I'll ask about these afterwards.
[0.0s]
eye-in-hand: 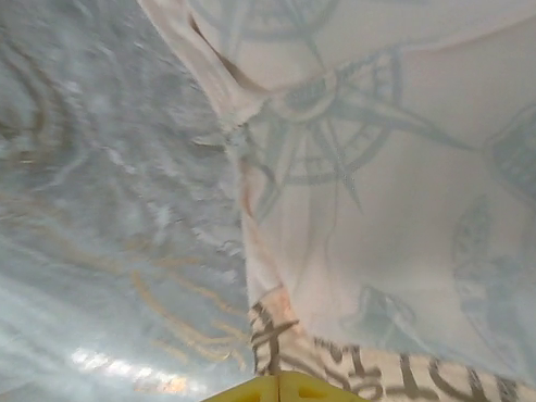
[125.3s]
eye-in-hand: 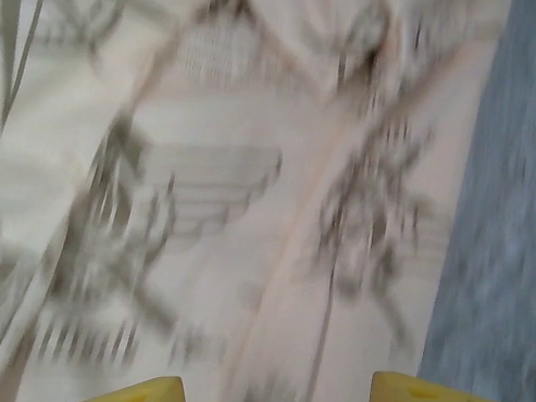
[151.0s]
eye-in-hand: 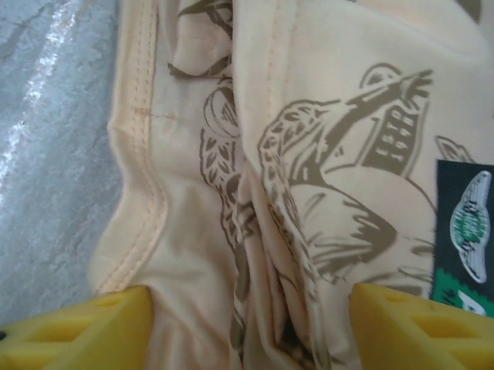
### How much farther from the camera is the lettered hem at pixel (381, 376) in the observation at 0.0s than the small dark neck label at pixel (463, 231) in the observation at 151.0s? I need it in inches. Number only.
2.2

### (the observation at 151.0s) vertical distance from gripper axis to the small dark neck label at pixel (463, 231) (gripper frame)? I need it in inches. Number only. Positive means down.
-0.4

